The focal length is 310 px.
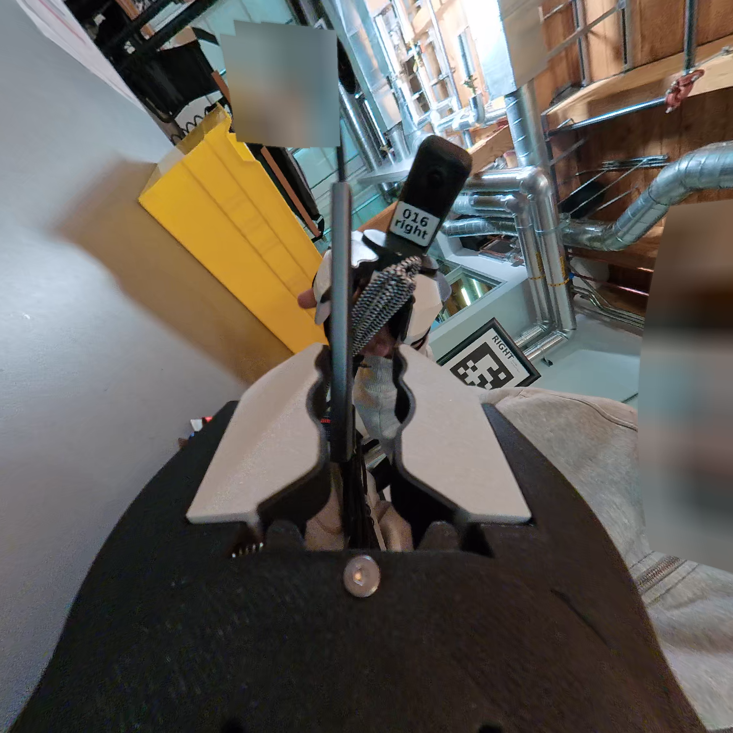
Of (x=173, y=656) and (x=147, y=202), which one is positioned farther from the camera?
(x=147, y=202)

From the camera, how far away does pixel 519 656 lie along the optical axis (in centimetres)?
4.2

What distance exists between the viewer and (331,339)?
0.128 metres

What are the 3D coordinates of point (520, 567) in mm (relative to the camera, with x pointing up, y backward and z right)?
(-36, -54, 27)

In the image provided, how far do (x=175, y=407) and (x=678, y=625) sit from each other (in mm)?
392

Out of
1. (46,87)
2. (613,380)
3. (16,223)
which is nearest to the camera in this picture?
(16,223)

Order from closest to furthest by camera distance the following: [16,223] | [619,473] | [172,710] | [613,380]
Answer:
[172,710] < [16,223] < [619,473] < [613,380]

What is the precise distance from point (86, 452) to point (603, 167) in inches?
154.82

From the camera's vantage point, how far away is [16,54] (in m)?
0.222

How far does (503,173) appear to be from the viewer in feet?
8.447

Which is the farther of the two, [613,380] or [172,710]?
[613,380]

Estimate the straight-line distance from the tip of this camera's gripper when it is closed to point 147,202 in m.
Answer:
0.250

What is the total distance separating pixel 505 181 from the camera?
253.0cm

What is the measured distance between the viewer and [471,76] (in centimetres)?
241.3

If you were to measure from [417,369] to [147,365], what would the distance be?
132 mm

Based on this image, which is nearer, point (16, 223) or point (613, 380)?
point (16, 223)

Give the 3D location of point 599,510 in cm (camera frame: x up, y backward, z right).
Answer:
(-14.5, -30.9, 23.4)

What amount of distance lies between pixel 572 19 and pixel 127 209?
3.737 m

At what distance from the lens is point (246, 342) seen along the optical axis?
284mm

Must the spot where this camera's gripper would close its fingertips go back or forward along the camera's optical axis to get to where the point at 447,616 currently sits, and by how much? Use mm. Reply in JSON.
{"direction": "back", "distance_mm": 99}

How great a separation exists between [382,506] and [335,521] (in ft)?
0.513

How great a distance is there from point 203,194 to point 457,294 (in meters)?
4.765

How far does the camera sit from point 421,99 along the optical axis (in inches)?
157.08

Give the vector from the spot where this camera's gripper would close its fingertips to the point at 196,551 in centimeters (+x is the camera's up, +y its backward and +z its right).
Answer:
(-4.4, 8.7, -3.0)

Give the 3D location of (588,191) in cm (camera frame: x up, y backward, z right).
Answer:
(159.3, -280.0, 202.1)

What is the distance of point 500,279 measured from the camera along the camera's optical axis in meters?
3.493

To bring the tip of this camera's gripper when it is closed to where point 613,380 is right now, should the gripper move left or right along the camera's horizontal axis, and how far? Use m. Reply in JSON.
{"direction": "right", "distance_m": 2.166}
